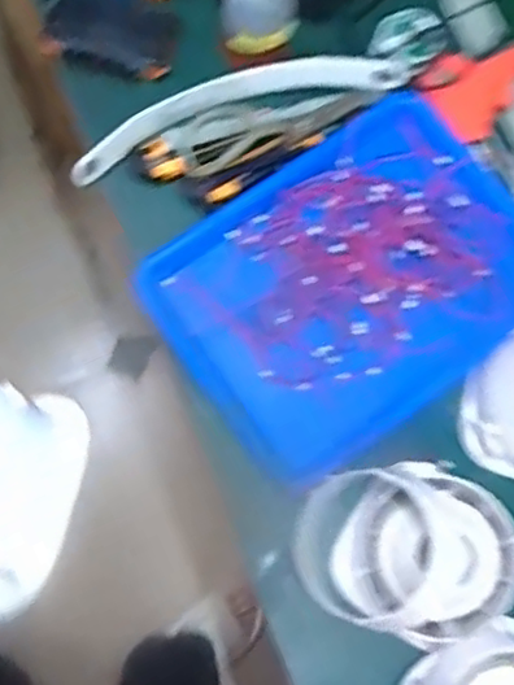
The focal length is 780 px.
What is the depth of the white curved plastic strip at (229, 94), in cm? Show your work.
Endpoints: (71, 171), (404, 65)
Actual size ~ 33.6 cm
Size in pixels = sqrt((404 - 71)**2 + (171 - 65)**2) = 349 px
Distance = focal length * actual size / size in pixels = 780 * 33.6 / 349 = 75.1 cm
